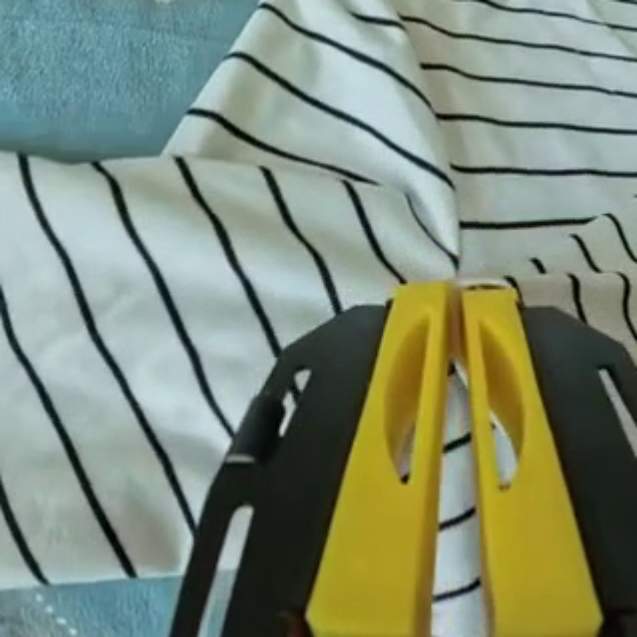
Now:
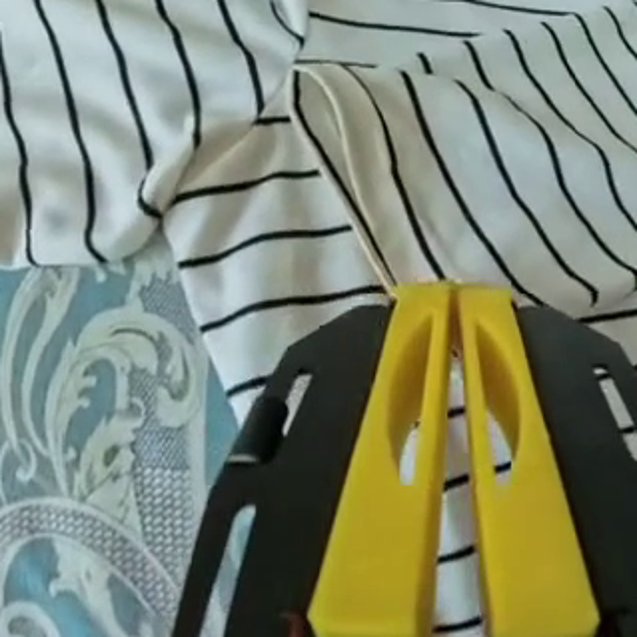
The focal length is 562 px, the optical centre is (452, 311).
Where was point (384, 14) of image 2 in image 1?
[520, 206]
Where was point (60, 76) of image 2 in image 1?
[171, 319]
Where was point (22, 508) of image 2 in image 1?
out of view
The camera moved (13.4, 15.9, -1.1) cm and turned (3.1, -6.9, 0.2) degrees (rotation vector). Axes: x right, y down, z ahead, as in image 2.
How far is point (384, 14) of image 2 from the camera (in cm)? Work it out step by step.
In image 1: (520, 206)
Lens distortion: too large to triangulate
Estimated depth ≈ 36.4 cm
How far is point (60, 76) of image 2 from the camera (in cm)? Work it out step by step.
In image 1: (171, 319)
Lens distortion: too large to triangulate
Estimated depth ≈ 27.2 cm
